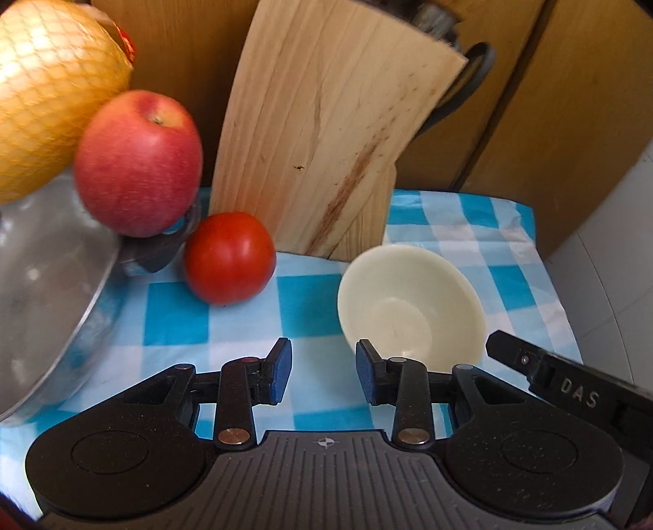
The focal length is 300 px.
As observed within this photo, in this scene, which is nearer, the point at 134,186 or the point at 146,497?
the point at 146,497

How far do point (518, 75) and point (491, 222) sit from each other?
0.190 m

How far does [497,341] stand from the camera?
158 millimetres

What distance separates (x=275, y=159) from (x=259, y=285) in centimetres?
9.0

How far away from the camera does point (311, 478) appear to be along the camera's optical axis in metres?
0.048

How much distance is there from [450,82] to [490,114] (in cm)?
17.3

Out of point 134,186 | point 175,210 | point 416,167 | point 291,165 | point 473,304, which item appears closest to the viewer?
point 134,186

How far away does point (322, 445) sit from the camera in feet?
0.192

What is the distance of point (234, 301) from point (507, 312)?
0.263 meters

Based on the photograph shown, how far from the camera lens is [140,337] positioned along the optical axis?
0.204m

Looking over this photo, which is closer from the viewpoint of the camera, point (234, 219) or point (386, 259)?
point (234, 219)

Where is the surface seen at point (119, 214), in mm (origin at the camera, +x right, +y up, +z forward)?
(-109, 33, 132)

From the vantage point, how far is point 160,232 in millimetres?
163

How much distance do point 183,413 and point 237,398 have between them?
1.7cm

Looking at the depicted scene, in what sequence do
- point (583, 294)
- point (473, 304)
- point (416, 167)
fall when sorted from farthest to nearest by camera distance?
point (583, 294) > point (416, 167) > point (473, 304)

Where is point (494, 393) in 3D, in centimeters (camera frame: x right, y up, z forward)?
(5.0, -3.5, 7.6)

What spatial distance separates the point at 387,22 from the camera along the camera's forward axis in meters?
0.108

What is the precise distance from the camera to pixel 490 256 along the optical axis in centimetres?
31.3

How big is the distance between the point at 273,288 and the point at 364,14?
0.206m

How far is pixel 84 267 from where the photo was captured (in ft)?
0.448

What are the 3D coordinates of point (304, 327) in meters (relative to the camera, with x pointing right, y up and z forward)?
(-0.017, -0.040, 0.234)

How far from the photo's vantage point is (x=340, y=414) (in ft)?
0.661

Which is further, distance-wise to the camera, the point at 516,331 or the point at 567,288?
the point at 567,288
